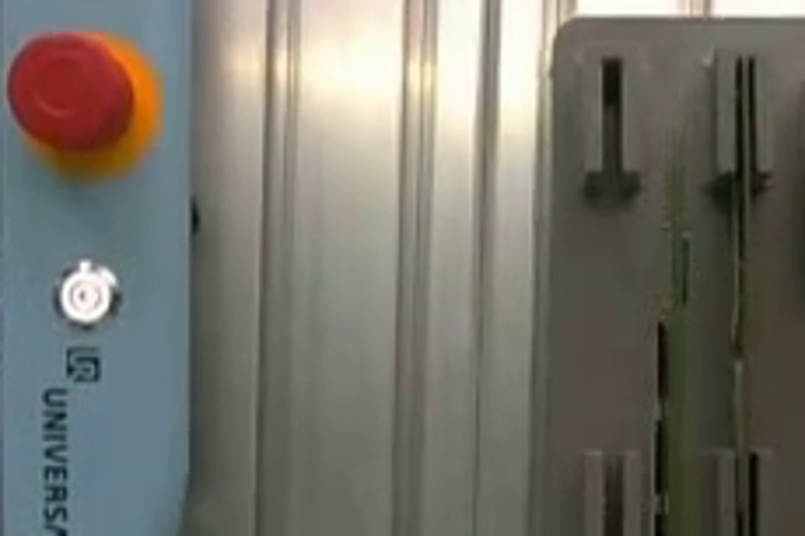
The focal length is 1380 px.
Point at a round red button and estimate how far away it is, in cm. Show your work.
Pixel: (71, 92)
Opposite edges: (8, 94), (134, 94)
Size in pixels = 134 - 8 = 126 px
True size ≈ 3.0 cm
Distance = focal length * true size / size in pixels = 1380 * 3.0 / 126 = 32.9 cm
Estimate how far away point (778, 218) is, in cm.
39.3
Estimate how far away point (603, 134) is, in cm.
37.8
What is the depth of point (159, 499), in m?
0.364
